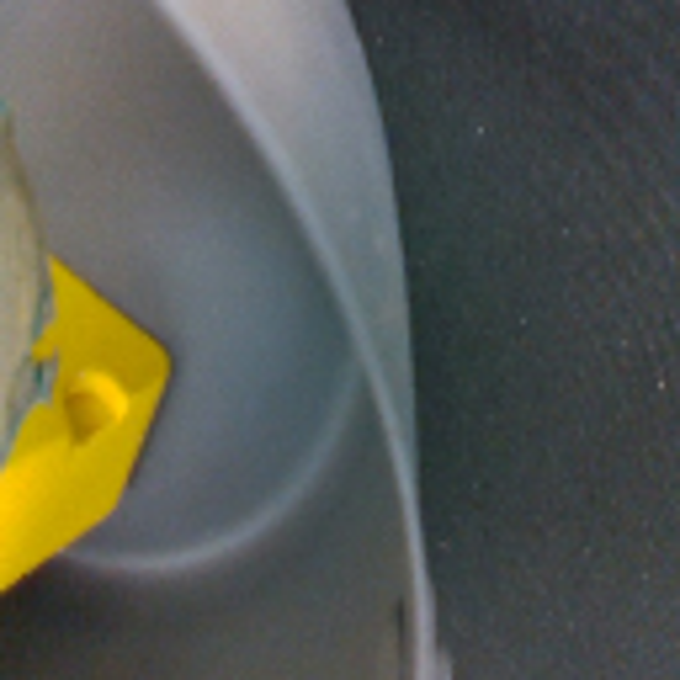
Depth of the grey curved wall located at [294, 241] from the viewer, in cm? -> The depth is 10.9 cm.
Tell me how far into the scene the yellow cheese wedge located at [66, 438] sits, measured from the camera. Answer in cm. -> Roughly 9.7 cm.
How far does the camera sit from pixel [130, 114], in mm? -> Approximately 101 mm.
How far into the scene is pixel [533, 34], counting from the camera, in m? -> The camera is 0.101 m from pixel [533, 34].
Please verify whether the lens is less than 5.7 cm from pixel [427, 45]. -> no
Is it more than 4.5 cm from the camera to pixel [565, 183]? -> yes
